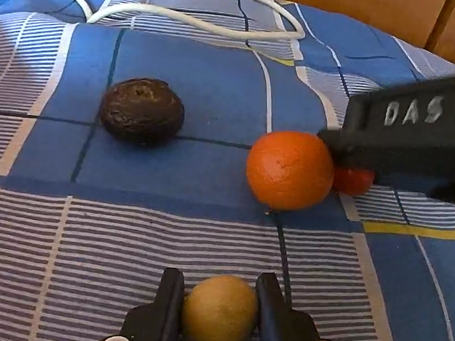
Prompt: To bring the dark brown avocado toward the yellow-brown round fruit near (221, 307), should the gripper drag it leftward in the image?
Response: no

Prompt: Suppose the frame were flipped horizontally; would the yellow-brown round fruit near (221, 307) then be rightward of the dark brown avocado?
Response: no

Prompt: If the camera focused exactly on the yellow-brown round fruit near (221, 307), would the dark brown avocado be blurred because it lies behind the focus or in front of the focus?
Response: behind the focus

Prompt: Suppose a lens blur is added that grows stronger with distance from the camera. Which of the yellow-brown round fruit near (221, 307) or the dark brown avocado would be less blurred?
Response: the yellow-brown round fruit

